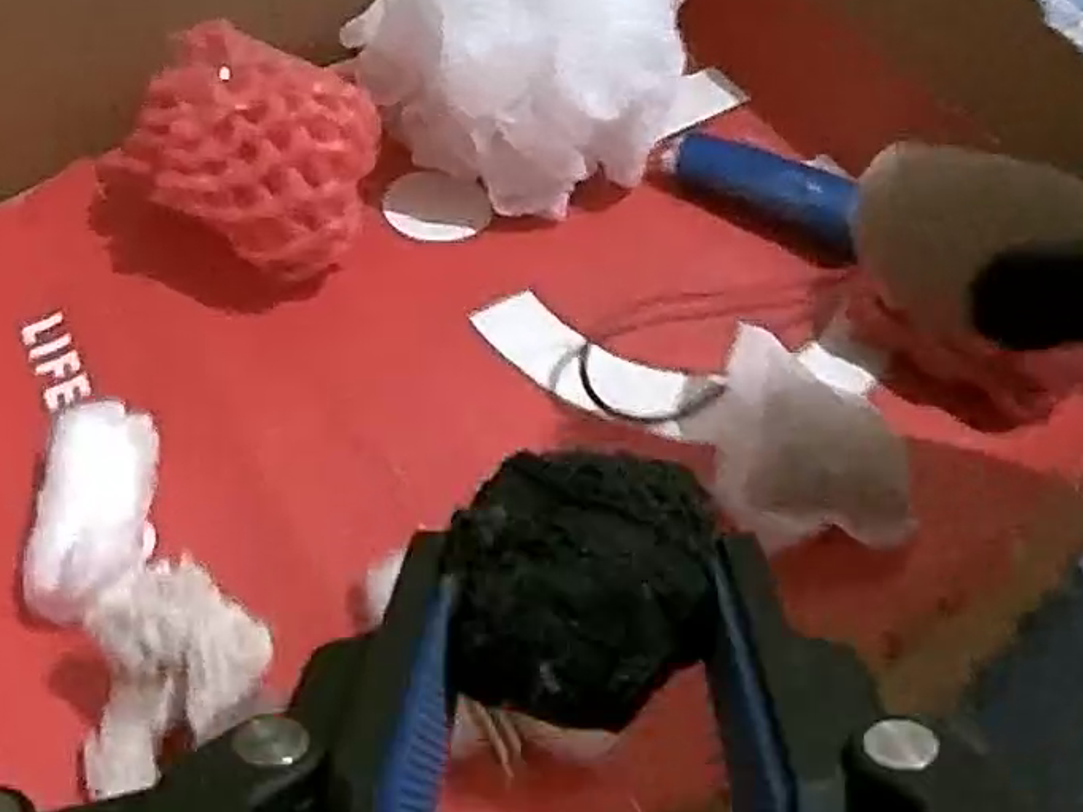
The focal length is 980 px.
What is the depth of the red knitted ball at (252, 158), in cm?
25.4
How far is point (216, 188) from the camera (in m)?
0.235
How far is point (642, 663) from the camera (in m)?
0.108
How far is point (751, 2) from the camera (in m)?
0.345
